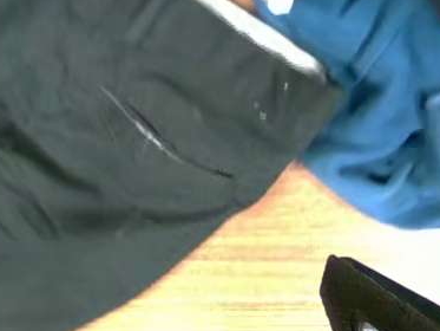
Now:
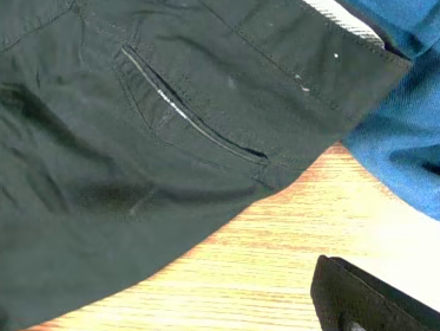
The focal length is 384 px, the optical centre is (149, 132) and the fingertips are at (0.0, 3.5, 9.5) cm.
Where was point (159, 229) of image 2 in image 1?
[144, 249]
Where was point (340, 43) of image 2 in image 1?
[288, 74]
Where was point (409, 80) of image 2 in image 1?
[349, 105]
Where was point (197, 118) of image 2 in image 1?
[171, 146]
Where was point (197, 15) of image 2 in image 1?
[165, 56]
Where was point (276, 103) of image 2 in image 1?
[239, 129]
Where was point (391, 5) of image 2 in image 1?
[329, 42]
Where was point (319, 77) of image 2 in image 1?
[273, 104]
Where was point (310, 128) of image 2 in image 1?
[270, 149]
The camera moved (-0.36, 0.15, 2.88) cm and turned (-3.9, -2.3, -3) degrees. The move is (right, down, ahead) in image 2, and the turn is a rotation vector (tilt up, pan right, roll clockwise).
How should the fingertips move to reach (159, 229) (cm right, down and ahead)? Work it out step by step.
In image 1: (144, 249)
Lens distortion: small
With the camera's turn undone = (144, 249) rotated by (3.9, 2.3, 3) degrees = (154, 221)
Parallax in y = 221 − 229 = -8 px, too small to triangulate
Estimated depth ≈ 28.4 cm
Right of the camera = (x − centre x) × depth / focal length = (159 − 149) × 28.4 / 384 = 0.7 cm
Down from the camera = (y − centre y) × depth / focal length = (229 − 132) × 28.4 / 384 = 7.2 cm
Offset = (right, down, depth) − fingertips = (0.7, 7.2, 28.4) − (0.0, 3.5, 9.5) = (0.7, 3.7, 18.9) cm
Between the fingers? no
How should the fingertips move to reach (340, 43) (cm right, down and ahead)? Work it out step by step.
In image 1: (288, 74)
Lens distortion: small
With the camera's turn undone = (288, 74) rotated by (3.9, 2.3, 3) degrees = (311, 54)
Parallax in x = 311 − 340 = -29 px
Pixels from centre = 311 − 149 = 162 px
Depth = (focal length × move right − pixels from centre × move ahead) / parallax = (384 × (-0.36) − 162 × 2.88) / (-29) = (-138.24 − 466.56) / (-29) = -604.8 / (-29) = 20.9 cm
Right of the camera = (x − centre x) × depth / focal length = (340 − 149) × 20.9 / 384 = 10.4 cm
Down from the camera = (y − centre y) × depth / focal length = (43 − 132) × 20.9 / 384 = -4.8 cm
Offset = (right, down, depth) − fingertips = (10.4, -4.8, 20.9) − (0.0, 3.5, 9.5) = (10.4, -8.3, 11.4) cm
Between the fingers? no
